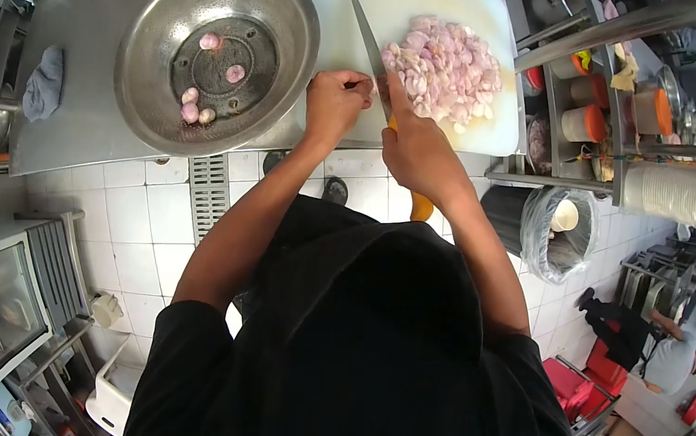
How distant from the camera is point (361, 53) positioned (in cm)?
38.4

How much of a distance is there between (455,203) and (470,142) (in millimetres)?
218

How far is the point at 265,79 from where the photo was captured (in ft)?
1.254

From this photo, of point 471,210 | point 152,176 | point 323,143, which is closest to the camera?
point 471,210

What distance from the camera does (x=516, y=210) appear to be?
1.244m

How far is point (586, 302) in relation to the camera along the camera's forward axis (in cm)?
166.2

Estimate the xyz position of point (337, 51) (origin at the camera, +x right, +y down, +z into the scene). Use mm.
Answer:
(-13, -252, 383)

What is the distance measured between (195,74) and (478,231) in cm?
45.2

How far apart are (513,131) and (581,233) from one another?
3.374 feet

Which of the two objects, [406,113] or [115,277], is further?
[115,277]

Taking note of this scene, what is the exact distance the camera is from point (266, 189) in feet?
1.047

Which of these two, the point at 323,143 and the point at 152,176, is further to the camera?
the point at 152,176

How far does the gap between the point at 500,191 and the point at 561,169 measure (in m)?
0.507

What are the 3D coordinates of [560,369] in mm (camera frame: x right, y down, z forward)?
(1776, 1275, 1616)

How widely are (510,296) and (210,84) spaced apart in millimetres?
511

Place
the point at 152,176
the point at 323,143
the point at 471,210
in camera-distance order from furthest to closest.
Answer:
the point at 152,176 > the point at 323,143 > the point at 471,210

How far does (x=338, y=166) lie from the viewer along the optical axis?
126.0 cm

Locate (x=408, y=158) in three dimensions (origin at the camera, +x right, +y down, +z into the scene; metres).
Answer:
(0.062, -0.059, 0.280)

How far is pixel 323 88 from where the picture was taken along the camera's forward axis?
32.1 centimetres

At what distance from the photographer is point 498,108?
425 millimetres

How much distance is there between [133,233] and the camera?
114.8cm

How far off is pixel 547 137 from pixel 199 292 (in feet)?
4.489
